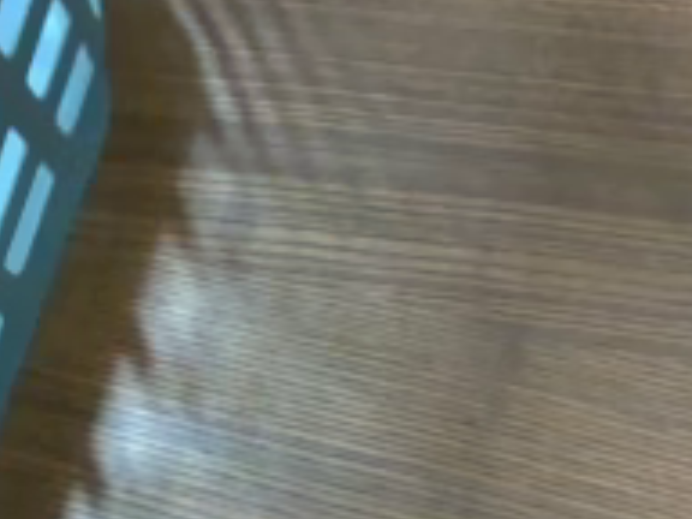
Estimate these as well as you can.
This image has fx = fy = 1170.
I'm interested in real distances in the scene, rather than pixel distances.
Between pixel [218, 23] and pixel [142, 207], the distance is 5.9 cm.
Pixel [268, 77] and pixel [311, 380] are 8.8 cm apart.
In camera coordinates, pixel [218, 23] has a depth of 34.2 cm.
Looking through the camera, pixel [311, 380] is about 30.7 cm away.
Along the camera's viewing axis, pixel [254, 196] is 32.5 cm out.
The straight-line distance between pixel [196, 401] and pixel [567, 502] is 9.9 cm.
Relative to the camera, pixel [268, 77] sits at a depth of 33.4 cm.
Pixel [142, 207] has a depth from the camera of 32.9 cm.
